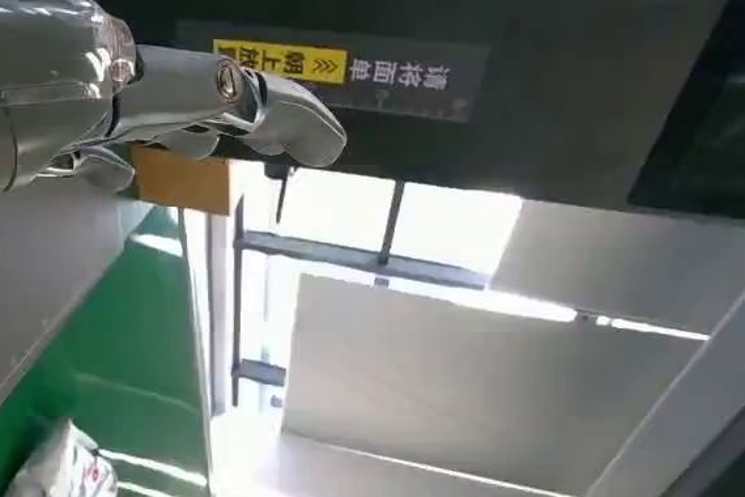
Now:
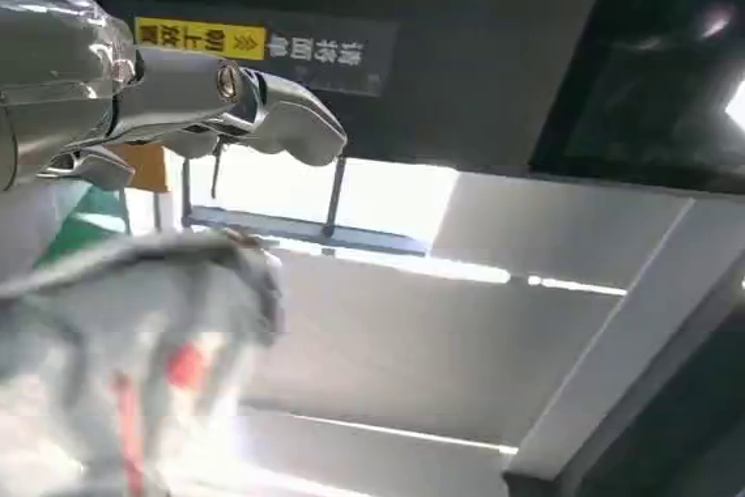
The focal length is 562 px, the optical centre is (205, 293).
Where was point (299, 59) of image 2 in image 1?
[381, 82]
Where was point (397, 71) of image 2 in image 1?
[486, 96]
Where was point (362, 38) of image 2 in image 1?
[448, 62]
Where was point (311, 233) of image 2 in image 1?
[365, 262]
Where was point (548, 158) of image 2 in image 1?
[651, 191]
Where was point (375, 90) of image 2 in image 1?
[461, 116]
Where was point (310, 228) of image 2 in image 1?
[363, 256]
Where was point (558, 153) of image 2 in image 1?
[664, 186]
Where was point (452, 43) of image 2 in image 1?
[548, 68]
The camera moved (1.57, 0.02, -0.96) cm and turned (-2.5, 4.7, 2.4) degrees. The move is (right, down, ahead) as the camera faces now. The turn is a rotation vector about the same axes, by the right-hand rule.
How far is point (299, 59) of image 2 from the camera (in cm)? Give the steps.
Same point in image 1: (381, 82)
Lens distortion: small
Without the rotation = (381, 82) rotated by (2.5, -4.7, -2.4) degrees = (325, 52)
Disparity in x = 325 - 299 = 26 px
Pixels from centre = 325 - 205 = 120 px
Depth = (focal length * move right - pixels from centre * move ahead) / disparity = (562 * 1.57 - 120 * (-0.96)) / 26 = (882.34 - (-115.2)) / 26 = 997.54 / 26 = 38.4 cm
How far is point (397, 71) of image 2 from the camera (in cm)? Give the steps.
Same point in image 1: (486, 96)
Lens distortion: small
Without the rotation = (486, 96) rotated by (2.5, -4.7, -2.4) degrees = (426, 65)
Disparity in x = 426 - 397 = 29 px
Pixels from centre = 426 - 205 = 221 px
Depth = (focal length * move right - pixels from centre * move ahead) / disparity = (562 * 1.57 - 221 * (-0.96)) / 29 = (882.34 - (-212.16)) / 29 = 1094.5 / 29 = 37.7 cm
